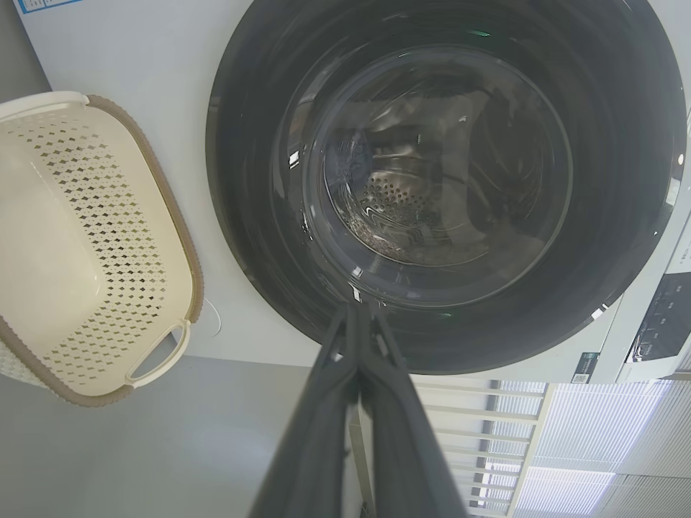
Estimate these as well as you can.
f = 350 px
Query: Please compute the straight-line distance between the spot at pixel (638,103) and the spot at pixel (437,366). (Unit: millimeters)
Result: Straight line: 347 mm.
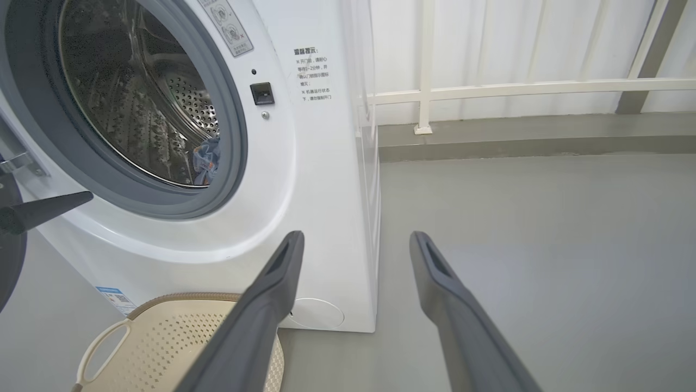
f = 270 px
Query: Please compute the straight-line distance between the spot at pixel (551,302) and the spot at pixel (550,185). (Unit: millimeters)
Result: Straight line: 455 mm.
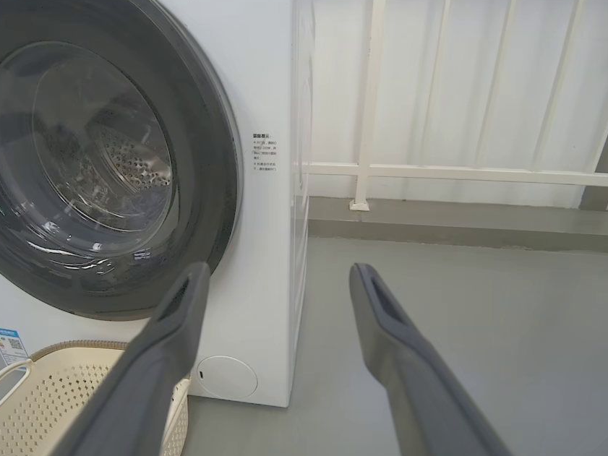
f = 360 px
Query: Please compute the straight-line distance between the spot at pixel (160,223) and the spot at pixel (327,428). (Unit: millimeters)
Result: Straight line: 425 mm.
